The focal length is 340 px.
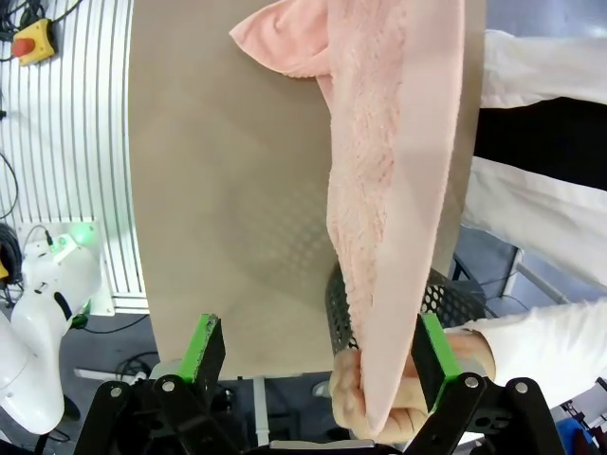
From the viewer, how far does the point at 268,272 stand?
599 mm

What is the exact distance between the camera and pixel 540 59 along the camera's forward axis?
0.393m

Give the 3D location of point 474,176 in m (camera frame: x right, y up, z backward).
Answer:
(0.316, 0.106, -0.584)

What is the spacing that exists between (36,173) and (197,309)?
476mm

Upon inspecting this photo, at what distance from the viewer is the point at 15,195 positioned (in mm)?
585

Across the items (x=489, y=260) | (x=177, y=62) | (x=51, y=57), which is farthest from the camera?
(x=489, y=260)

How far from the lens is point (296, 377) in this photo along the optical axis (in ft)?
6.061

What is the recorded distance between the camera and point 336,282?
57.4 cm

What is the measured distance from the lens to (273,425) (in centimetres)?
184.5

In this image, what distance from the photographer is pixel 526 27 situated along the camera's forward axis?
1302mm

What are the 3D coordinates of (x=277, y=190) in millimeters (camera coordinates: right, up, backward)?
(-45, 70, -546)

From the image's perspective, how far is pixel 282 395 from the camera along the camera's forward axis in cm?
188.1

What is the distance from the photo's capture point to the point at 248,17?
435 millimetres

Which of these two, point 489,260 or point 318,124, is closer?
point 318,124

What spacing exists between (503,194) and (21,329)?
0.857 metres

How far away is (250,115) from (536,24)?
1.823m

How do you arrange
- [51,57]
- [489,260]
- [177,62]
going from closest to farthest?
1. [177,62]
2. [51,57]
3. [489,260]

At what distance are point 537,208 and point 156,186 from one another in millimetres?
608

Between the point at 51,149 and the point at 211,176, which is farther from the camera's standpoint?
the point at 51,149

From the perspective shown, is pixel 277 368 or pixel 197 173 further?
pixel 277 368

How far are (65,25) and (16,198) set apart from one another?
15.82 inches

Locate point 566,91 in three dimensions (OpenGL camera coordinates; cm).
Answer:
(36.1, 19.6, -34.6)

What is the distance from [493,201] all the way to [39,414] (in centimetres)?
85.4
